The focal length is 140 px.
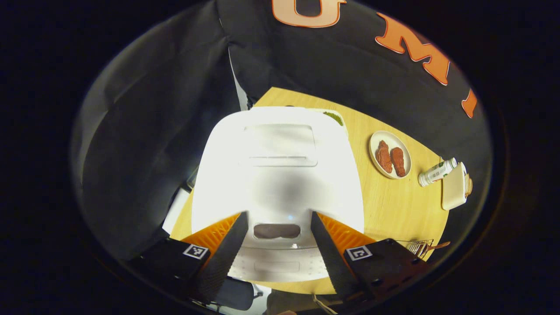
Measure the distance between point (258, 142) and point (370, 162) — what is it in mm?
395

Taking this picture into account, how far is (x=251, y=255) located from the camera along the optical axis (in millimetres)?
122

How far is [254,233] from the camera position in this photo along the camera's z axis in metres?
0.139

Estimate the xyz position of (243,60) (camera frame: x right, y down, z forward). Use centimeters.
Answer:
(-21.2, -63.5, 59.1)

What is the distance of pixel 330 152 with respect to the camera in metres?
0.183

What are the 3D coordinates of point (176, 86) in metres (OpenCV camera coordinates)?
(-0.457, -0.361, 0.408)

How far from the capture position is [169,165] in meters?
0.591

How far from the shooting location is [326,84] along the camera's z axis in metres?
0.552

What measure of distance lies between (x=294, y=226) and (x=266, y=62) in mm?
825

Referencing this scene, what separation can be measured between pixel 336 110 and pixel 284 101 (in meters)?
0.220

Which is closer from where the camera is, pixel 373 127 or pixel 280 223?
pixel 280 223

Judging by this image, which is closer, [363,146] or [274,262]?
[274,262]

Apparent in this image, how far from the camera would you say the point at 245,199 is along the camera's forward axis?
0.154m

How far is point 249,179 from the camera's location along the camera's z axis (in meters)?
0.165

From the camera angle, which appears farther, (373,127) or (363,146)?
(373,127)

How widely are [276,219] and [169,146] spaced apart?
0.703m

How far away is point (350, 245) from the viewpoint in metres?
0.075
